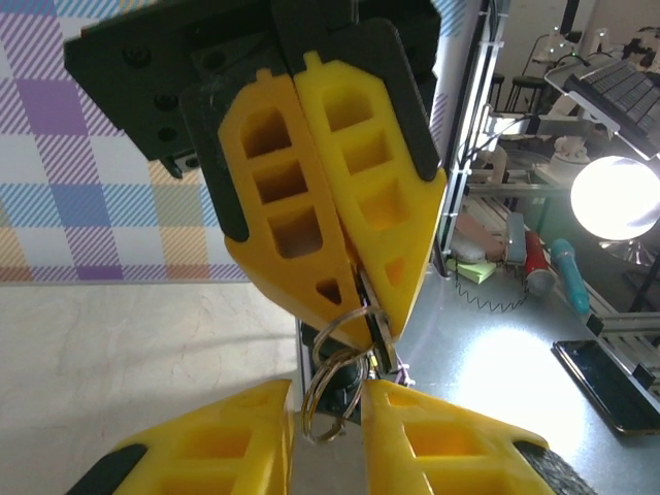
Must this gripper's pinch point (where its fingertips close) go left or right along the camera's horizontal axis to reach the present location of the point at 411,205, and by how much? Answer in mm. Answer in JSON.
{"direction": "right", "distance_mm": 18}

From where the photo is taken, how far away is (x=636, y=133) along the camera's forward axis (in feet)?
1.695

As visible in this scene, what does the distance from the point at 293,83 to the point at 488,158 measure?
1.260 meters

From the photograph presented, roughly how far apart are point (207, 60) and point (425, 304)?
2.262ft

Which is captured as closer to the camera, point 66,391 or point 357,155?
point 357,155

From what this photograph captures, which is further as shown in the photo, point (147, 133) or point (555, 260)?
point (555, 260)

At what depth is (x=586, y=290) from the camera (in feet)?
2.466

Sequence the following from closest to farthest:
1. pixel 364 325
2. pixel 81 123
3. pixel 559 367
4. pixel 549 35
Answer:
pixel 364 325 → pixel 559 367 → pixel 81 123 → pixel 549 35

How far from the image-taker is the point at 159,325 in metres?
0.661

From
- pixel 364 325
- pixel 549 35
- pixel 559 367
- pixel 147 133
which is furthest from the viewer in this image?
pixel 549 35

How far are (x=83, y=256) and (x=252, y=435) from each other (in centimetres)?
86.9

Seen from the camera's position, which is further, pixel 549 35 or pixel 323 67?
pixel 549 35

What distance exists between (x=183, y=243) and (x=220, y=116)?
763 millimetres

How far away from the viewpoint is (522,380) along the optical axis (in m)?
0.598

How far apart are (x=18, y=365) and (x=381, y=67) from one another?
2.281ft

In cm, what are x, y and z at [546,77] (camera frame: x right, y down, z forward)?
(31.8, -24.5, 57.4)

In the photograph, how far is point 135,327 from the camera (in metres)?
0.654

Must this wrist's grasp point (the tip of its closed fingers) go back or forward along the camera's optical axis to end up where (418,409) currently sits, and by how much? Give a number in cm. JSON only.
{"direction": "back", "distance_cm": 1.8}

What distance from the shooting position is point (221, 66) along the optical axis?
9.4 centimetres

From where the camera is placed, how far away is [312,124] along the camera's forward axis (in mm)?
89

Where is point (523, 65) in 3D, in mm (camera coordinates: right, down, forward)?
(1838, -1693, 3703)

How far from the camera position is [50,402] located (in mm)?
528

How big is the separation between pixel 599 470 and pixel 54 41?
951mm

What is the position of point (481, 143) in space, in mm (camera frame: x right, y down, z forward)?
(278, -186, 715)

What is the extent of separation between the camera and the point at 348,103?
9.2 centimetres

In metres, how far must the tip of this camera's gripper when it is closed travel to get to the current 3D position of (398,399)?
0.020

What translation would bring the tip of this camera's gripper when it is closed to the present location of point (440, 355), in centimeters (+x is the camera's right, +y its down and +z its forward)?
(18.2, 13.2, 54.1)
